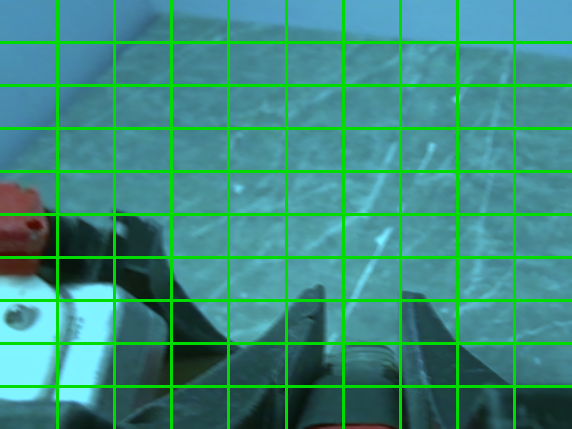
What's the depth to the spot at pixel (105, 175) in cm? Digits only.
72.8
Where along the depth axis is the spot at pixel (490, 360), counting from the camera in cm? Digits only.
43.4
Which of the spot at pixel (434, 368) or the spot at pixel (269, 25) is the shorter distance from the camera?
spot at pixel (434, 368)
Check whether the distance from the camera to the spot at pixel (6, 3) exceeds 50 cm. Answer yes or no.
Yes
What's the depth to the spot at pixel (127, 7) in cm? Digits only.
92.3
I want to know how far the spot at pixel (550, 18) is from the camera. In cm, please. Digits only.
59.7
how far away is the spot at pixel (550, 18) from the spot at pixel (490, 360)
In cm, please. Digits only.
38.1
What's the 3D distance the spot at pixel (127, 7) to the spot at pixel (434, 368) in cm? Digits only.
92.9
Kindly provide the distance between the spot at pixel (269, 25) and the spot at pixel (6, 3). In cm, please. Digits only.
31.3
